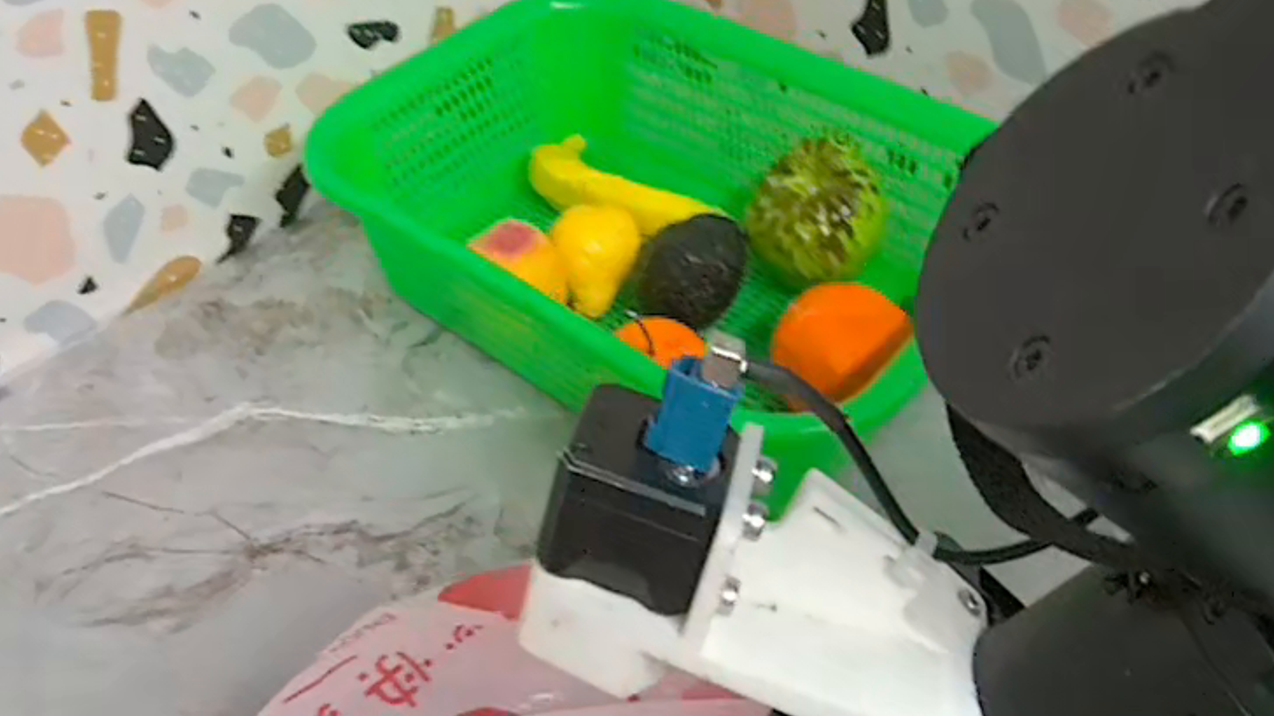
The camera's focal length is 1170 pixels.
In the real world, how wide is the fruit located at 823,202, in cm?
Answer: roughly 7.0 centimeters
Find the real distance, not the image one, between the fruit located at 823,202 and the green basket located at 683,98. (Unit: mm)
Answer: Looks like 160 millimeters.
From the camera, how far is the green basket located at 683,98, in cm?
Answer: About 75.2 centimeters.
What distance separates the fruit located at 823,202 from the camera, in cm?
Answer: Depth: 62.9 centimeters.
